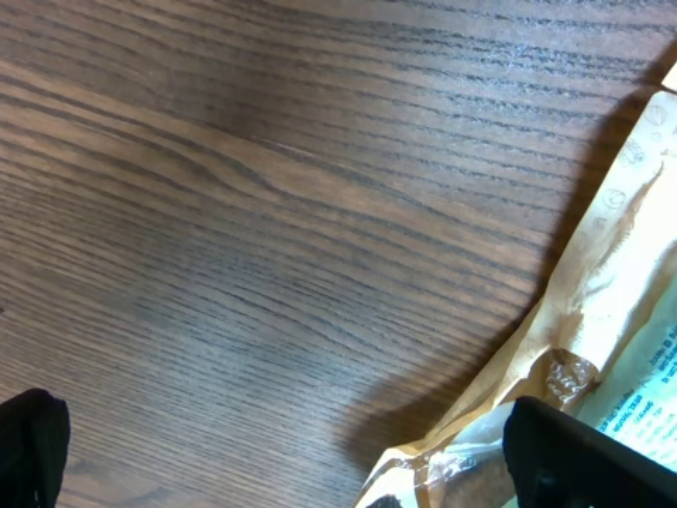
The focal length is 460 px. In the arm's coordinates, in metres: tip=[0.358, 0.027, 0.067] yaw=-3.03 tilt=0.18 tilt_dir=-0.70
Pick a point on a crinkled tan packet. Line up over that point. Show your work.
Crinkled tan packet: at (660, 209)
Spot straight below the gripper: (305, 284)
Offset right in the picture ≈ 0.108 m
Offset up in the picture ≈ 0.032 m
Picture right, in the arm's axes = (cos(yaw), sin(yaw)) = (cos(-3.03), sin(-3.03)) = (-0.994, -0.111)
Picture up, in the arm's axes = (-sin(yaw), cos(yaw)) = (0.111, -0.994)
Move = offset right · picture right + offset up · picture up = 0.108 · (-0.994, -0.111) + 0.032 · (0.111, -0.994) = (-0.104, -0.044) m
New position = tip + move = (0.358, 0.027) + (-0.104, -0.044) = (0.254, -0.017) m
Length of the move = √((-0.104)² + (-0.044)²) = 0.113 m
Lined up to begin with (within 0.02 m)? 0.113 ≥ 0.02, so no
